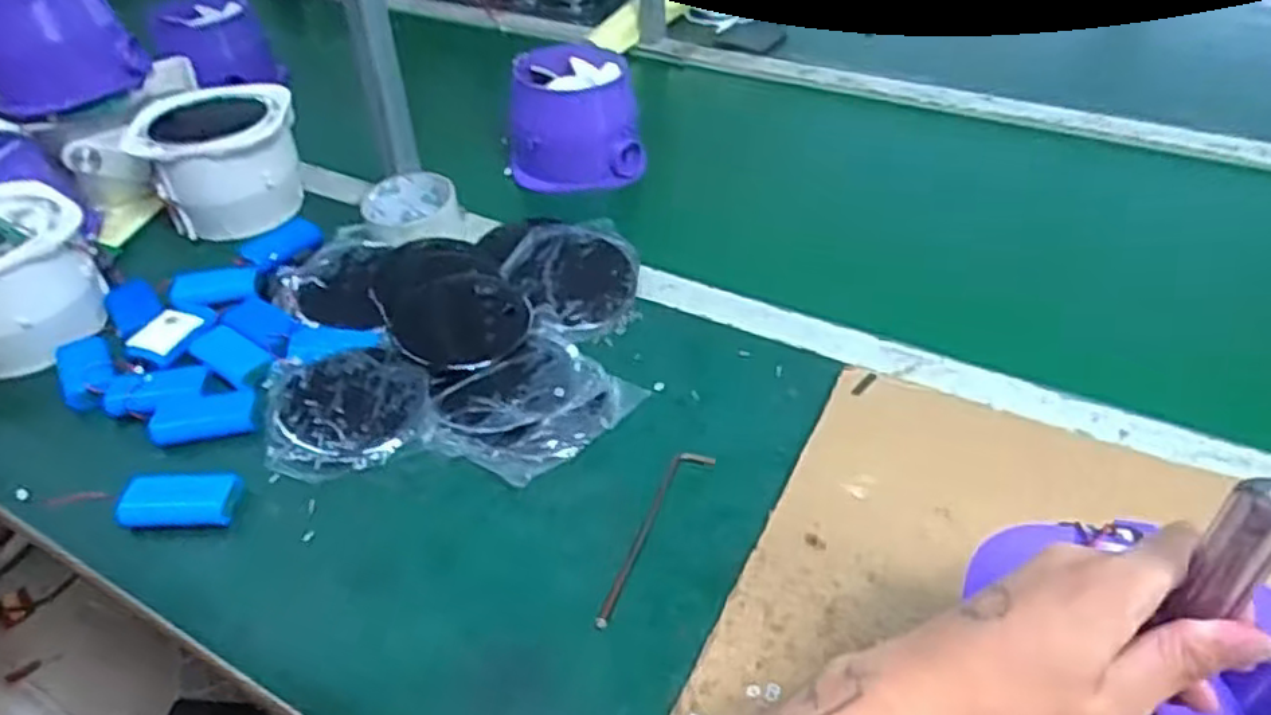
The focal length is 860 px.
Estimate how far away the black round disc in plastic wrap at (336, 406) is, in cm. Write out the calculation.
Edge pixels: (264, 413), (427, 413)
Real size: about 11.8 cm
Size in pixels = 427 - 264 = 163 px
Distance from the camera = focal length * real size / size in pixels = 860 * 11.8 / 163 = 62.3 cm
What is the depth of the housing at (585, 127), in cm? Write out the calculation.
Edge pixels: (576, 42), (576, 192)
Real size: about 15.8 cm
Size in pixels = 192 - 42 = 150 px
Distance from the camera = focal length * real size / size in pixels = 860 * 15.8 / 150 = 90.6 cm
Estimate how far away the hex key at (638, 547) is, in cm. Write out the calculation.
Edge pixels: (706, 455), (594, 626)
Real size: about 12.5 cm
Size in pixels = sqrt((706 - 594)^2 + (626 - 455)^2) = 204 px
Distance from the camera = focal length * real size / size in pixels = 860 * 12.5 / 204 = 52.7 cm
